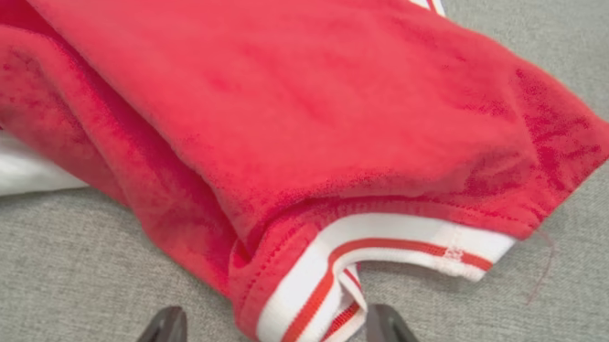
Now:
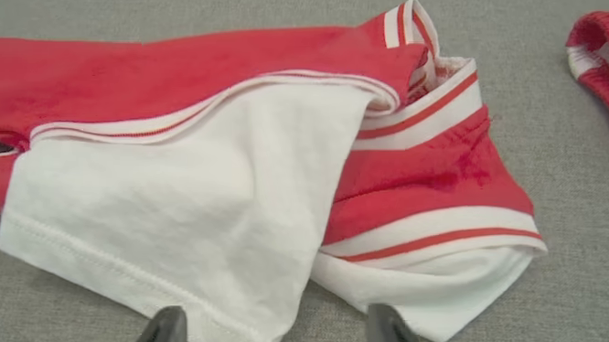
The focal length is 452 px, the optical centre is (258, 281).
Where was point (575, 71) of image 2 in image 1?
out of view
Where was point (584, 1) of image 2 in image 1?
out of view
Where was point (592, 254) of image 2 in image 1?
out of view
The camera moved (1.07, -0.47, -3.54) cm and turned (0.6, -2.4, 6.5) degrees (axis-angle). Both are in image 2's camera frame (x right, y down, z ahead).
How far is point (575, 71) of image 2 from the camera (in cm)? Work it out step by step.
In image 1: out of view, so can't triangulate
Depth by eye ≈ 24.0 cm
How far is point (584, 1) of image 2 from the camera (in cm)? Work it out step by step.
In image 1: out of view, so can't triangulate
Depth by eye ≈ 29.2 cm
